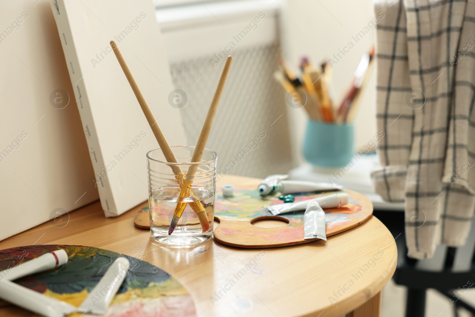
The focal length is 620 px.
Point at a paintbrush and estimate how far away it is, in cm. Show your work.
Location: (162, 139)
Opposite edges: (110, 41), (207, 229)
Apparent span = √((207 − 110)² + (229 − 41)²) = 212 px
Actual span ≈ 23.0 cm
Depth = focal length × actual span ÷ apparent span = 620 × 23.0 ÷ 212 = 67.3 cm
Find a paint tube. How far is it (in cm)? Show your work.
Location: (292, 186)
Opposite edges: (257, 186), (342, 187)
Apparent span = √((342 − 257)² + (187 − 186)²) = 85 px
Actual span ≈ 10.9 cm
Depth = focal length × actual span ÷ apparent span = 620 × 10.9 ÷ 85 = 79.5 cm
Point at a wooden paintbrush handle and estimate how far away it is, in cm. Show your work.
Location: (209, 121)
Opposite edges: (188, 180), (230, 56)
Apparent span = √((230 − 188)² + (180 − 56)²) = 131 px
Actual span ≈ 14.4 cm
Depth = focal length × actual span ÷ apparent span = 620 × 14.4 ÷ 131 = 68.2 cm
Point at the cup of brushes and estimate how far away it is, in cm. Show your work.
Location: (180, 178)
Opposite edges: (112, 41), (187, 244)
Apparent span = √((187 − 112)² + (244 − 41)²) = 216 px
Actual span ≈ 23.7 cm
Depth = focal length × actual span ÷ apparent span = 620 × 23.7 ÷ 216 = 68.0 cm
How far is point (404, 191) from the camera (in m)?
0.90
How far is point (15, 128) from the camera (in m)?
0.69
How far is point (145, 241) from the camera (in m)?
0.69
